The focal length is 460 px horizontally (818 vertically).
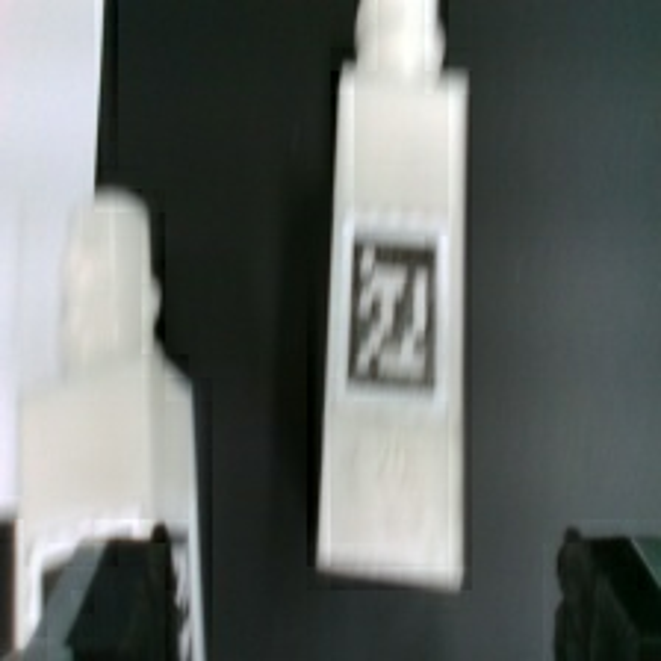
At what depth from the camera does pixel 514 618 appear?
127 mm

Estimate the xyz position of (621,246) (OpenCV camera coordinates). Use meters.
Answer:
(0.083, -0.013, 0.136)

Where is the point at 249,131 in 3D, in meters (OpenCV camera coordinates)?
(-0.026, -0.033, 0.141)

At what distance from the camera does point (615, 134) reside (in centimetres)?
13.9

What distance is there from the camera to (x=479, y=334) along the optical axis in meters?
0.134

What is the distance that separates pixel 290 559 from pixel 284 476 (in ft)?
0.042

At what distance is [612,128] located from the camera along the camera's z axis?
0.139 meters

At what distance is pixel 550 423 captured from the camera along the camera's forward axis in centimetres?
13.2

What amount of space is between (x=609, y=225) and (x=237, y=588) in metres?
0.122

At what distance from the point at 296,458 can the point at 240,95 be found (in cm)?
6.4

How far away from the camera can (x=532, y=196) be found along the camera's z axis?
5.43 inches

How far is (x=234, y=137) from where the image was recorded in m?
0.141

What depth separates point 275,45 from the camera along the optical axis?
0.471 feet

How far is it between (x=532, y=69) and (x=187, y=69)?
10.5 cm

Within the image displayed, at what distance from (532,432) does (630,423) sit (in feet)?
0.090

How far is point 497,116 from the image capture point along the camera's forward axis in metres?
0.140

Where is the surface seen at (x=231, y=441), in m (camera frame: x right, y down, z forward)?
(-0.029, 0.019, 0.133)

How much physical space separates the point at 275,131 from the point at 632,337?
10.9 centimetres
